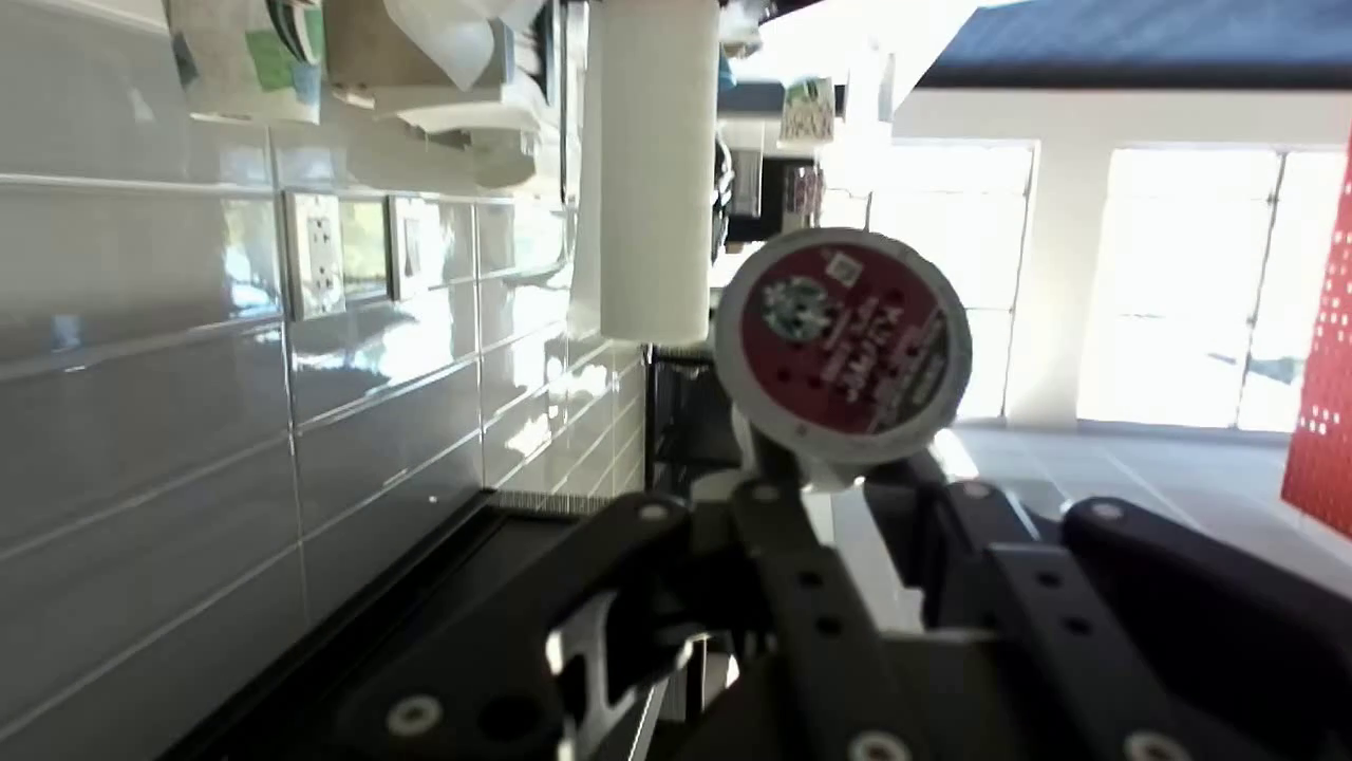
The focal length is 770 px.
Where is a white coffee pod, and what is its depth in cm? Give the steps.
Position in the image: (844, 443)
Edge pixels: (756, 255), (932, 439)
Apparent span = sqrt((932 - 756)**2 + (439 - 255)**2) = 255 px
True span ~ 4.5 cm
Distance from the camera = focal length * true span / apparent span = 770 * 4.5 / 255 = 13.6 cm
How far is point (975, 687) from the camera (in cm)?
8.8
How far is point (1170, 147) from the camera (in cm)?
407.9
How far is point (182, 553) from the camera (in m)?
0.562
